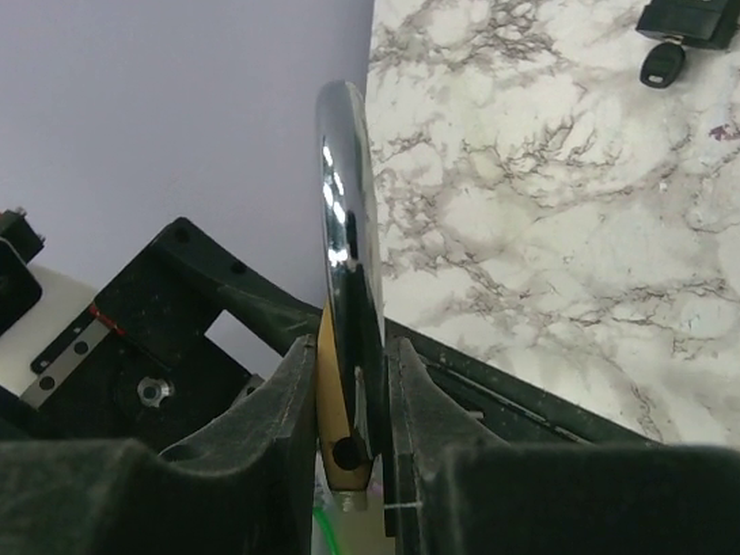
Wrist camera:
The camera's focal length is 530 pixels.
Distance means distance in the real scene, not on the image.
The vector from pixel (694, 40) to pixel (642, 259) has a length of 6 inches.
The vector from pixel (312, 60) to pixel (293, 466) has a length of 31 inches.
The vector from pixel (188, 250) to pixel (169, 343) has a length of 2 inches.
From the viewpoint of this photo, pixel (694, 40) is 13 inches away.
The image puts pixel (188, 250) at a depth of 10 inches.
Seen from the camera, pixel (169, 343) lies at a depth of 10 inches.
